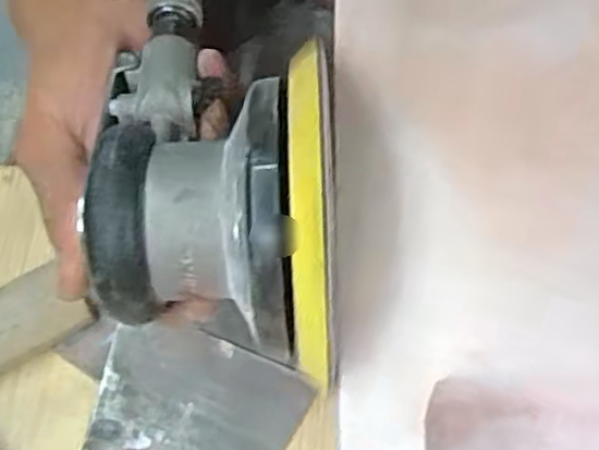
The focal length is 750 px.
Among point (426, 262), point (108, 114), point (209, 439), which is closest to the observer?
point (426, 262)

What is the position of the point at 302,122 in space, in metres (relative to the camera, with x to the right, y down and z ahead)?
(0.001, -0.031, 0.222)

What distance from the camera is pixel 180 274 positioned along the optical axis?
250 millimetres

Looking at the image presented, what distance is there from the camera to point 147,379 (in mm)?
374

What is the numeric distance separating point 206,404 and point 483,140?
194mm

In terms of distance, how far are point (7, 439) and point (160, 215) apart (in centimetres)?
19.2

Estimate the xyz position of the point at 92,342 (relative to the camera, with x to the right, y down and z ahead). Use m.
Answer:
(-0.106, 0.060, 0.380)

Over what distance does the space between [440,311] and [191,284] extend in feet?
0.27

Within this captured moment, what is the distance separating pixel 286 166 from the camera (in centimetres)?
22.2

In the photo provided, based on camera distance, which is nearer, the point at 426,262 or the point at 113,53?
the point at 426,262

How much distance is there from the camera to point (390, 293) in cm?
24.8

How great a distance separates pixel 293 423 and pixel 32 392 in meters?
0.13

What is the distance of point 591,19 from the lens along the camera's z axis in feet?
0.91

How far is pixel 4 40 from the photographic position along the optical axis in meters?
0.49

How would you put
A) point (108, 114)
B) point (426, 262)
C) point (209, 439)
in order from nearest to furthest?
point (426, 262), point (108, 114), point (209, 439)

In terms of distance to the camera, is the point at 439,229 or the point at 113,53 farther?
the point at 113,53

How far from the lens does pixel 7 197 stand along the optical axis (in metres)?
0.41

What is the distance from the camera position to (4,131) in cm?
46.9

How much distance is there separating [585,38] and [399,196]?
0.09 meters

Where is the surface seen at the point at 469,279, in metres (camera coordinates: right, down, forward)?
(0.056, 0.017, 0.249)

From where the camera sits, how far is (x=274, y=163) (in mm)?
222

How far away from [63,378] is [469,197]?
0.754 ft
